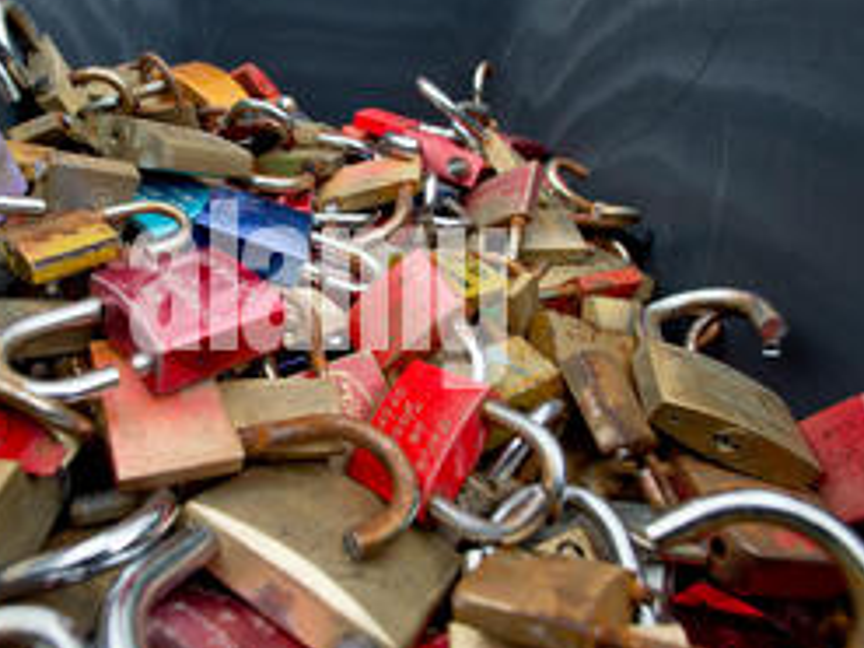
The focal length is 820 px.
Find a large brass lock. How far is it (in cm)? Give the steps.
Position in the image: (722, 394)
Edge pixels: (652, 306), (795, 485)
Apparent size = sqrt((795 - 652)**2 + (485 - 306)**2) = 229 px
Actual size ~ 5.5 cm
Depth = focal length * actual size / apparent size = 820 * 5.5 / 229 = 19.7 cm
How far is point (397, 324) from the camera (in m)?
0.225
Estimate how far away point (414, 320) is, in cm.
22.2
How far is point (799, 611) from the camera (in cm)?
17.4
